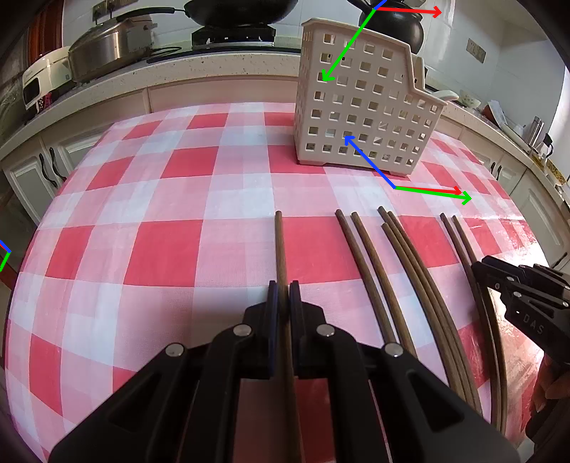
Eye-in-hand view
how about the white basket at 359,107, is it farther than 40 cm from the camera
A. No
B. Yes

A.

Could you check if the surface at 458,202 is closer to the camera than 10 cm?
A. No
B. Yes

A.

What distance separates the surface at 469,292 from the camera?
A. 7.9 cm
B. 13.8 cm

B.

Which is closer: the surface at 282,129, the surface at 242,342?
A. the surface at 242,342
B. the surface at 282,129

A.

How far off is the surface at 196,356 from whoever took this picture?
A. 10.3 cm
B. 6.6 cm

B.

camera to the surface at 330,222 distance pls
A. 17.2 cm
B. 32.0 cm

A.

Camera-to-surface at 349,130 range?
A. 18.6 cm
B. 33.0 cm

A.

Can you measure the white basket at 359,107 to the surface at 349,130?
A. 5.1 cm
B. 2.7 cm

B.

